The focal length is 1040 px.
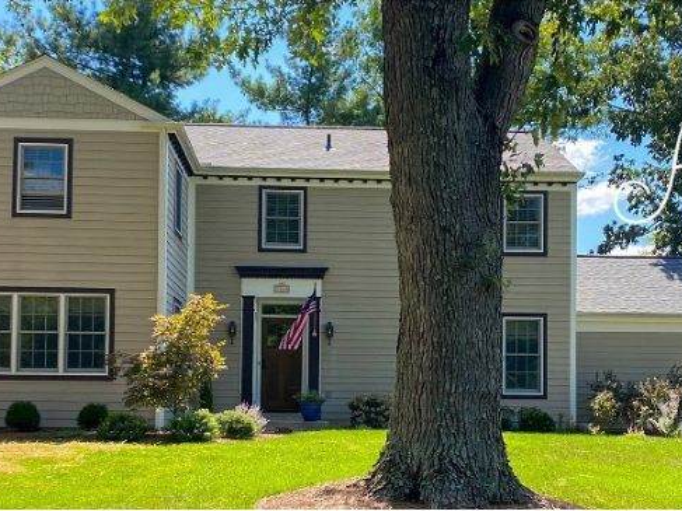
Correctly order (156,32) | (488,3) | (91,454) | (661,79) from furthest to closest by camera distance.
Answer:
1. (156,32)
2. (661,79)
3. (91,454)
4. (488,3)

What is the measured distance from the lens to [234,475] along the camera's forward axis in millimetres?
10374

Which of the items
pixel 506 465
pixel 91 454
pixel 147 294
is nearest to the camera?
pixel 506 465

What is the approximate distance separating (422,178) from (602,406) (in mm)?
12045

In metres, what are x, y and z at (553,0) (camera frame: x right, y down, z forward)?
(1.97, -2.36, 9.55)

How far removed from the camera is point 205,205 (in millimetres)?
19694

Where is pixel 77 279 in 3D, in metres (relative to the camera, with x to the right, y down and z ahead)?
(-4.12, 0.37, 16.63)

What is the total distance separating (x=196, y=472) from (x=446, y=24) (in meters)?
5.28

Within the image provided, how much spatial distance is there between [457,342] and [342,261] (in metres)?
11.7

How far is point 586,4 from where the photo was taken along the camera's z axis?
11124mm

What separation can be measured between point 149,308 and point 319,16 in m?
6.82

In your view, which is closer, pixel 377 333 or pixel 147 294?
pixel 147 294

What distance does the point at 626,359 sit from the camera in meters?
20.3

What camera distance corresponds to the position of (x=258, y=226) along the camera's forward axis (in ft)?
64.5

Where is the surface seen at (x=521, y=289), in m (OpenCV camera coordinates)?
(3.44, 0.64, 19.70)

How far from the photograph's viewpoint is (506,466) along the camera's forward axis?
8.22 metres

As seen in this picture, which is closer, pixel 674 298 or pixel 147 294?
pixel 147 294

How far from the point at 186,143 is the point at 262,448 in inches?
250

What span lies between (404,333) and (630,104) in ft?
76.7

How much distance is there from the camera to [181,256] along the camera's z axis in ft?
61.2

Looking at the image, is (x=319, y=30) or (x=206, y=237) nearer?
(x=319, y=30)

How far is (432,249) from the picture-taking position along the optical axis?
817 centimetres

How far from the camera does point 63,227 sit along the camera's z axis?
54.8ft
